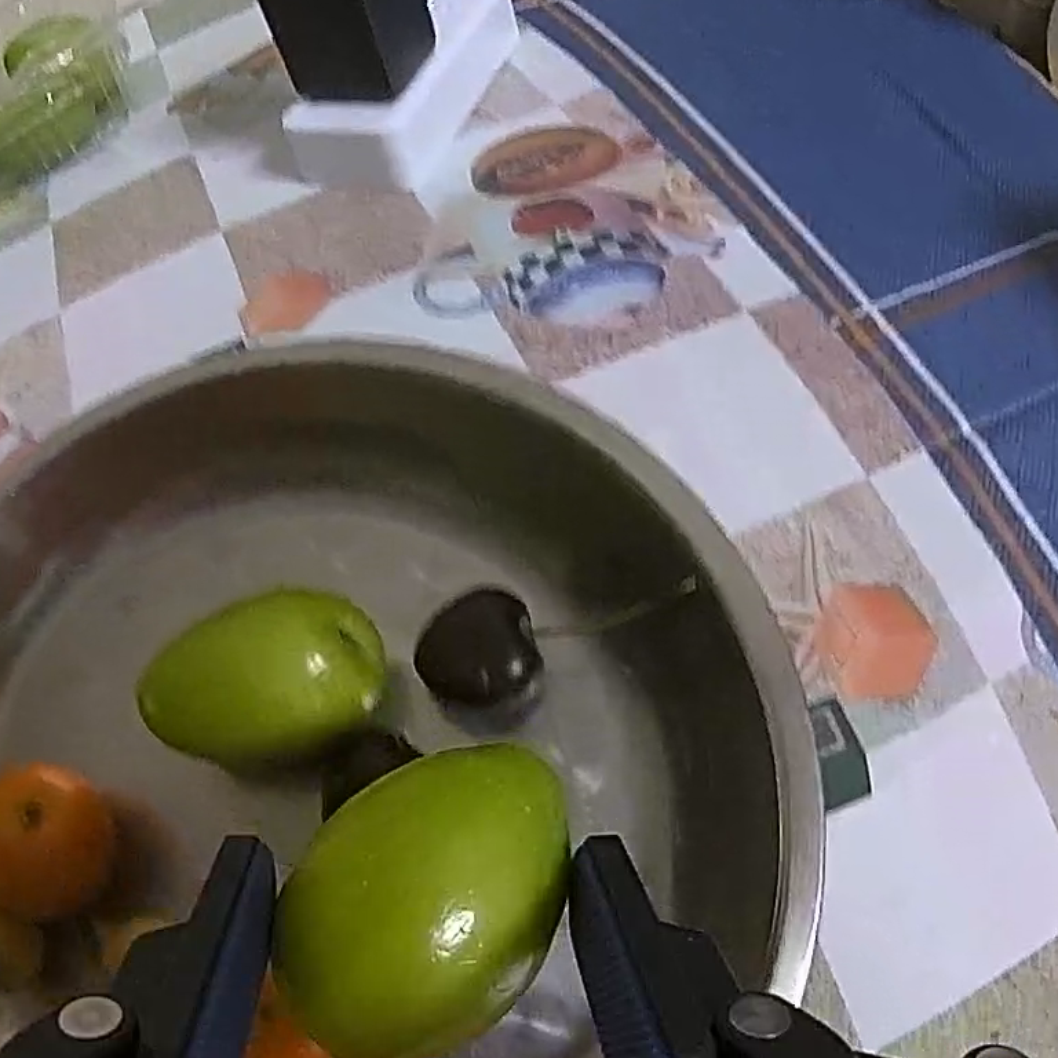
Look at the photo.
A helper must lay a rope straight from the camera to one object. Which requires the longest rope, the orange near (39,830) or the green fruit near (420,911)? the orange
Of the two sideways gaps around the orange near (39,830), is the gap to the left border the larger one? no
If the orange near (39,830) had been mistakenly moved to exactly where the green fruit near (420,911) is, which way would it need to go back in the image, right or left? left
